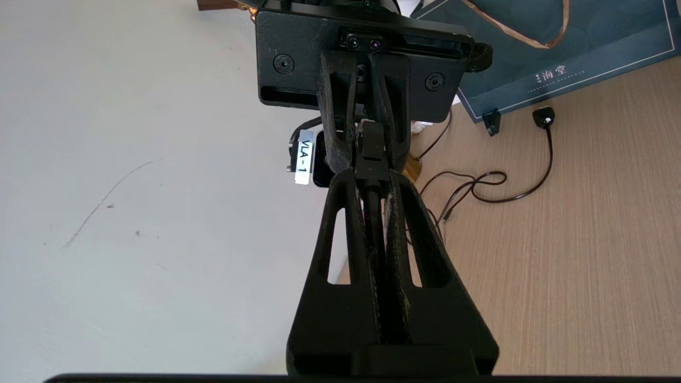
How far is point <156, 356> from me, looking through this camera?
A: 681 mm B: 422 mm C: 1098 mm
B: 422 mm
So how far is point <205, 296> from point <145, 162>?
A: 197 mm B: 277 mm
A: 197 mm
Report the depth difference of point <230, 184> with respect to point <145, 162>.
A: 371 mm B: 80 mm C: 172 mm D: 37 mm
B: 80 mm
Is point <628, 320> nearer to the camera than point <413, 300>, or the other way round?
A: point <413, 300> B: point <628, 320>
A: point <413, 300>
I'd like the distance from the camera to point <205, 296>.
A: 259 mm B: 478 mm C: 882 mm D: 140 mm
B: 478 mm
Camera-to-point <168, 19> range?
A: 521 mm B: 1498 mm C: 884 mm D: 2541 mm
A: 521 mm
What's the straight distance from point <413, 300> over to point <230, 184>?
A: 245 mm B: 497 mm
B: 497 mm
